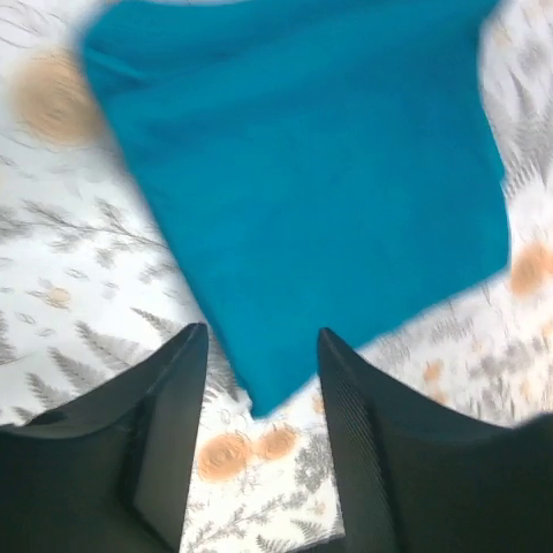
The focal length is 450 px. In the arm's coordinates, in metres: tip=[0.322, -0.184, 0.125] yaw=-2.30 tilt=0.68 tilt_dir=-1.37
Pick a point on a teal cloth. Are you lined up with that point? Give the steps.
Teal cloth: at (307, 141)
Where the gripper would land if lowered vertically: (178, 258)
Gap right in the picture: about 0.066 m
Gap up in the picture: about 0.056 m
Picture right, in the arm's axes = (cos(yaw), sin(yaw)) = (cos(-2.30), sin(-2.30)) = (-0.666, -0.746)
Picture up, in the arm's axes = (-sin(yaw), cos(yaw)) = (0.746, -0.666)
Move = gap right * picture right + gap up * picture up = 0.066 * (-0.666, -0.746) + 0.056 * (0.746, -0.666) = (-0.002, -0.087) m
Goal = tip + move = (0.322, -0.184) + (-0.002, -0.087) = (0.320, -0.271) m
Length of the move = sqrt((-0.002)^2 + (-0.087)^2) = 0.087 m
Lined up (within 0.02 m)? 0.087 >= 0.02, so no
